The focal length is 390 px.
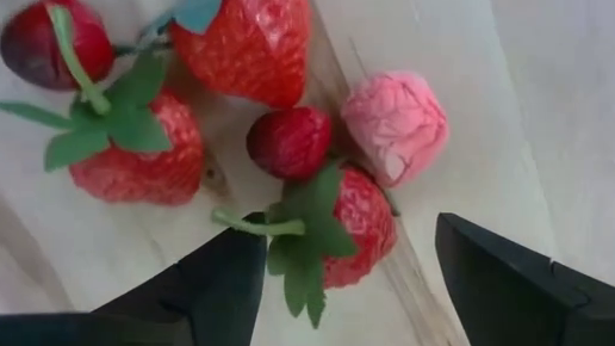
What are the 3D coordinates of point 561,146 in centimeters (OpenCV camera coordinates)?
(7.8, -0.8, 11.4)

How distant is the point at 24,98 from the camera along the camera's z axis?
0.113 meters

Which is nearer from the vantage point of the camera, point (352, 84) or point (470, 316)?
point (470, 316)

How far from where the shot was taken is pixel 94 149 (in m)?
0.084

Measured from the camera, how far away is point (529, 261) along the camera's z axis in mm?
74

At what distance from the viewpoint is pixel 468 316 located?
8.8 centimetres

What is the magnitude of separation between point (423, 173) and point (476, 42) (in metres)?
0.040

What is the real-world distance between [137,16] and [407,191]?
91 mm

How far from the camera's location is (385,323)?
0.436 feet

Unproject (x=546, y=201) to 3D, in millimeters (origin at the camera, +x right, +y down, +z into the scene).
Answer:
(76, 9, 120)

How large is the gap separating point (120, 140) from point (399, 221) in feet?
0.267

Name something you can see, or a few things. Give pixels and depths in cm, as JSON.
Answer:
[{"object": "strawberry", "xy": [345, 224], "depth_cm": 9.4}]

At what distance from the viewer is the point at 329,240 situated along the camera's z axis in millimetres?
94

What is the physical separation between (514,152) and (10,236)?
15.8 cm

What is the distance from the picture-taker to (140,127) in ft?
0.281

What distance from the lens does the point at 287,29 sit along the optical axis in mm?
81

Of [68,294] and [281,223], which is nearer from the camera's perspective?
[281,223]
